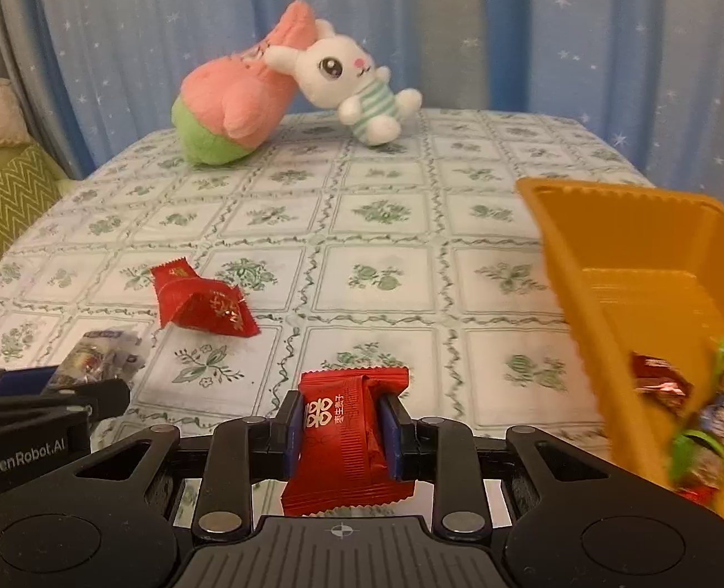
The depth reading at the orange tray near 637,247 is 28.1 cm.
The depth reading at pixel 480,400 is 21.3 cm.
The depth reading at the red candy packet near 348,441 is 11.7 cm.
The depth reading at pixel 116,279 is 31.9 cm.
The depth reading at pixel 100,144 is 105.6 cm.
